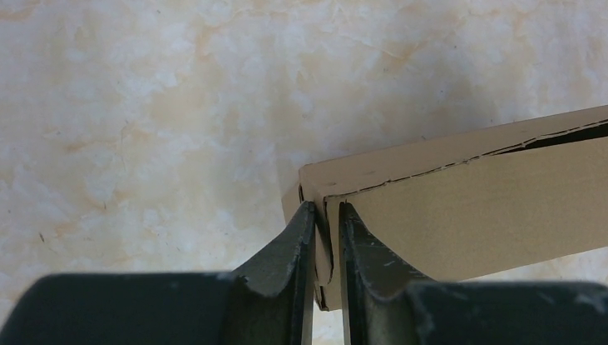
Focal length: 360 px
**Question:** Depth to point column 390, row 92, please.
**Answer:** roughly 14.6in

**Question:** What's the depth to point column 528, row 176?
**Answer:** roughly 7.0in

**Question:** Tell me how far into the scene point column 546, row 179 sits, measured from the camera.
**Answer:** roughly 7.1in

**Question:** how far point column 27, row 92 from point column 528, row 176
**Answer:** roughly 15.7in

